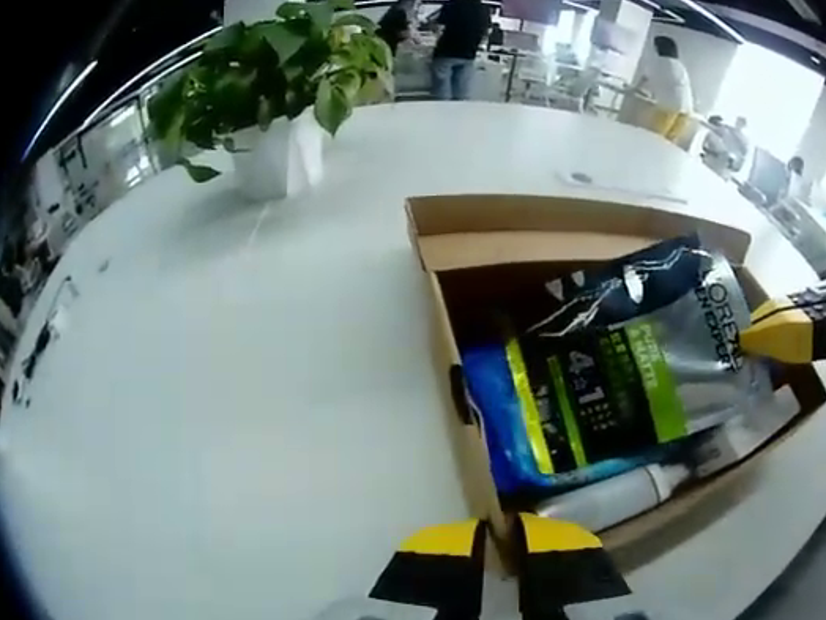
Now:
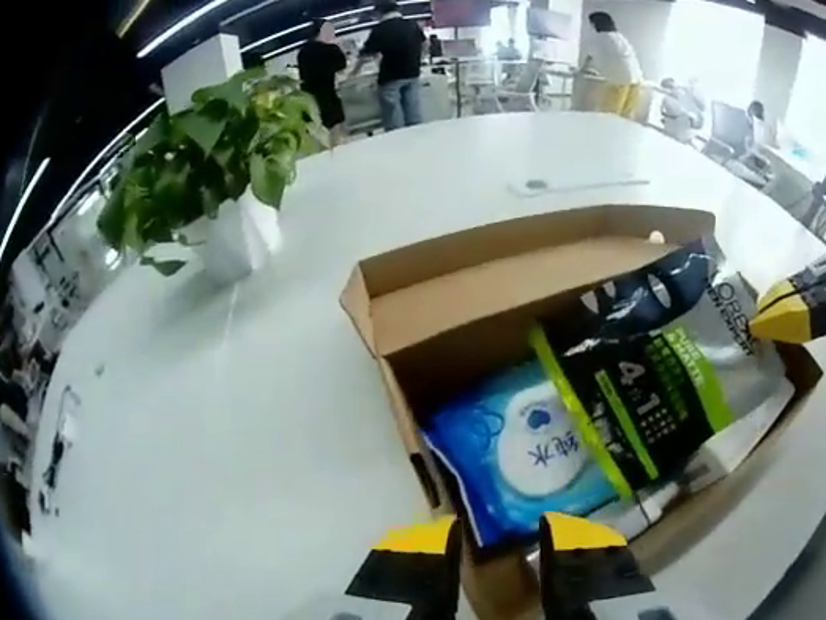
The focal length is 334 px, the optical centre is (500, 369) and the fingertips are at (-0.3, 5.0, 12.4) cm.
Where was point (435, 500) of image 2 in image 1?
[467, 419]
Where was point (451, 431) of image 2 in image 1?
[476, 371]
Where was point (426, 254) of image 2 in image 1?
[474, 208]
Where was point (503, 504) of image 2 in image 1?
[518, 453]
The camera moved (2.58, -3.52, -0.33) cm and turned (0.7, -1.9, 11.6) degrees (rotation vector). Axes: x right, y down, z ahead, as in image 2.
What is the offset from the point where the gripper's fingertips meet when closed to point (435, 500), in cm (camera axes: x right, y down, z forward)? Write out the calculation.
Same point in image 1: (467, 419)
Lens distortion: too large to triangulate
Estimated depth: about 14.8 cm
Right of the camera: about -3.1 cm
Down from the camera: about 6.2 cm
From the fingertips = (right, down, depth) - fingertips = (-3.1, 6.2, 14.8) - (-0.3, 5.0, 12.4) = (-2.8, 1.2, 2.4) cm
Is that point where the fingertips would close? no
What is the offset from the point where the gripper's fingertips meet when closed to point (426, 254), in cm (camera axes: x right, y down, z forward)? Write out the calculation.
Same point in image 1: (474, 208)
Lens distortion: too large to triangulate
Estimated depth: about 31.1 cm
Right of the camera: about -7.3 cm
Down from the camera: about -11.4 cm
From the fingertips = (right, down, depth) - fingertips = (-7.3, -11.4, 31.1) - (-0.3, 5.0, 12.4) = (-7.0, -16.4, 18.7) cm
Is that point where the fingertips would close? no
